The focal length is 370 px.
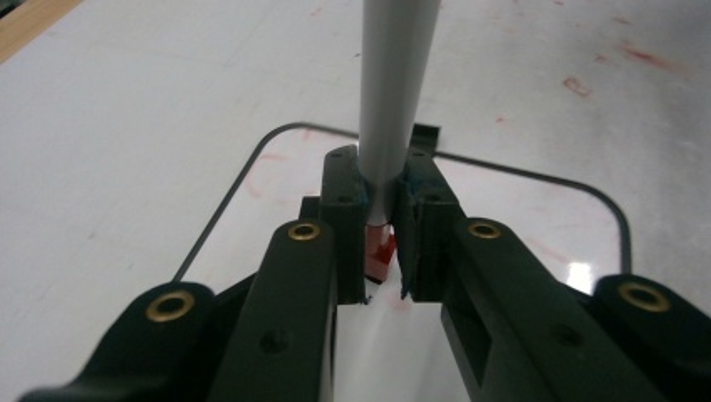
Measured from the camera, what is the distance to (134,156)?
187 mm

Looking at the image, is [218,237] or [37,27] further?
[37,27]

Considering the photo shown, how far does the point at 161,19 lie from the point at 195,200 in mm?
169

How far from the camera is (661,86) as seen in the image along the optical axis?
182mm

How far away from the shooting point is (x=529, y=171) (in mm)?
160

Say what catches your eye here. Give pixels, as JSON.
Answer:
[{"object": "grey-white marker", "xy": [393, 84]}]

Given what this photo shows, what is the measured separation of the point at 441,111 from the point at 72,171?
19.1 cm

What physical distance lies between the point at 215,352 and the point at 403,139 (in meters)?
0.057

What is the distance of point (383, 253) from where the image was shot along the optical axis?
4.40 inches

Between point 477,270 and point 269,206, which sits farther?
point 269,206

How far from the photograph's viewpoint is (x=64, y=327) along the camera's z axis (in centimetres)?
14.1

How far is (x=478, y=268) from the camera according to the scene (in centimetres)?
6.3

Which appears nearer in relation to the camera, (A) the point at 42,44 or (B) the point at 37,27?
(A) the point at 42,44

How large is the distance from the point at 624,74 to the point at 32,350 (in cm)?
29.5

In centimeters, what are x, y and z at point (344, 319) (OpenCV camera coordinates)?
(-0.4, 4.2, 13.1)

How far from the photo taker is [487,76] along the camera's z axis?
197 mm

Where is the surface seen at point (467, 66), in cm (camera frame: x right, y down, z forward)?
(6.2, -7.6, 20.2)

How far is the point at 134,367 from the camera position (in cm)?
4.8
